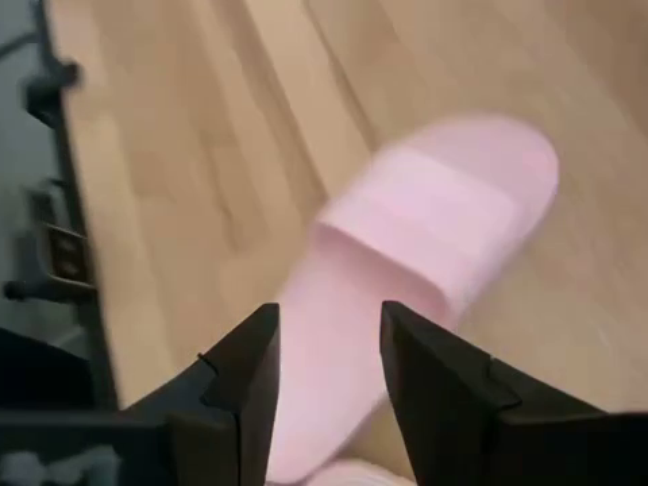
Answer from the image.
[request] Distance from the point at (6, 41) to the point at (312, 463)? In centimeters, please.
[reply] Somewhere around 190.0 cm.
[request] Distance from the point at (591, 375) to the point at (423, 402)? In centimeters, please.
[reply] Somewhere around 21.1 cm.
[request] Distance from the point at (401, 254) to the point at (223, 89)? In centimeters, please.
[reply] Somewhere around 21.3 cm.
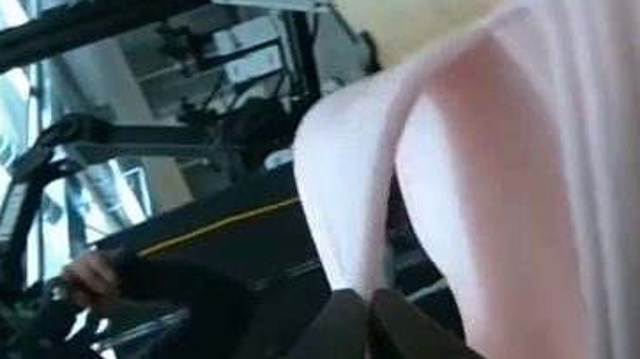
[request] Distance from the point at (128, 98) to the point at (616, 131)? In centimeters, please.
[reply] Somewhere around 456.1 cm.
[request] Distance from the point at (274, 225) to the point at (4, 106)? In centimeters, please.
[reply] Somewhere around 266.2 cm.
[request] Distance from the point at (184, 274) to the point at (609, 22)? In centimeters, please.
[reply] Somewhere around 79.1 cm.
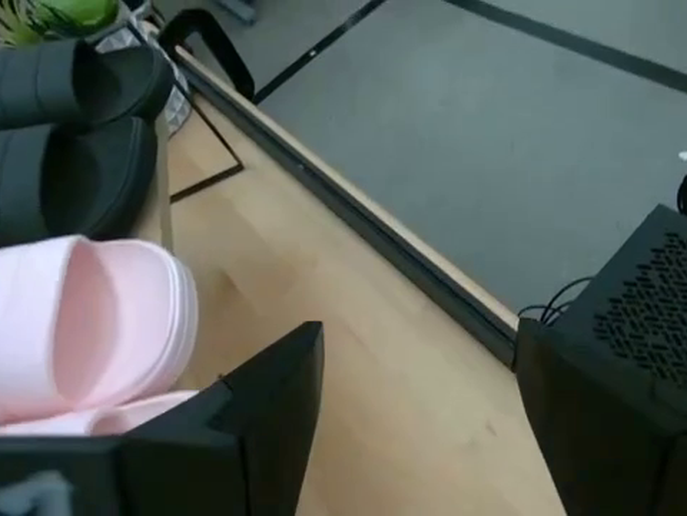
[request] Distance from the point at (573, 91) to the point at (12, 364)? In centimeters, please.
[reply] Somewhere around 160.3 cm.
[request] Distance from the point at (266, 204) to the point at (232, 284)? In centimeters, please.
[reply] Somewhere around 9.1 cm.
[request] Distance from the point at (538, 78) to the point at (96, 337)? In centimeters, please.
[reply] Somewhere around 162.3 cm.
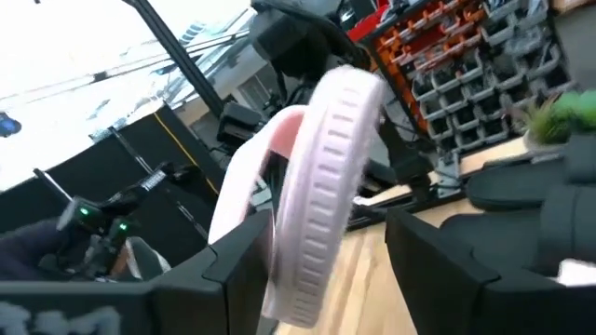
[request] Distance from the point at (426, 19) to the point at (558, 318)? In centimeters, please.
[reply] Somewhere around 226.5 cm.
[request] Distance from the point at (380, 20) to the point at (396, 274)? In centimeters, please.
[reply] Somewhere around 238.4 cm.
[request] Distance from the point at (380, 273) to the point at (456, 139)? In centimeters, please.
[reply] Somewhere around 188.7 cm.
